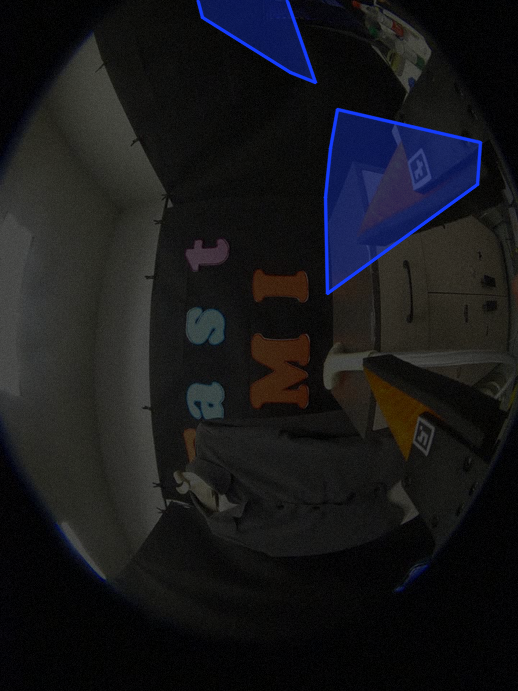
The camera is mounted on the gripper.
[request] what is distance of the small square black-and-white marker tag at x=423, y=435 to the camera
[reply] 6.4cm
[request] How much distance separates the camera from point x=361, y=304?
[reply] 43.3cm
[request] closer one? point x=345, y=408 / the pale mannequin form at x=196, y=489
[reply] Point x=345, y=408
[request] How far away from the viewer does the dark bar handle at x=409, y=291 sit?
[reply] 36.3cm
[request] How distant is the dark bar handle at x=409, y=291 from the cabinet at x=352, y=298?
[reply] 15.4cm
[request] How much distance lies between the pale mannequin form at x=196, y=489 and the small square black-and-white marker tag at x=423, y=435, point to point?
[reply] 72.9cm
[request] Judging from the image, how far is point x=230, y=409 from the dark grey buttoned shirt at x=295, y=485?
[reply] 73.8cm
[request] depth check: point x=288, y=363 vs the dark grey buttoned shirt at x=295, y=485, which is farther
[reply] Point x=288, y=363
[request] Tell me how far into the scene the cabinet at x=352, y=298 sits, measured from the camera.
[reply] 48.3cm
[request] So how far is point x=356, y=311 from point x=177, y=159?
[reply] 126.1cm
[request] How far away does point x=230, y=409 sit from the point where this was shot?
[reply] 118.9cm
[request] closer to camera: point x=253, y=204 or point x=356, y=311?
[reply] Point x=356, y=311
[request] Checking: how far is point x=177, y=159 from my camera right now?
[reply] 90.0cm
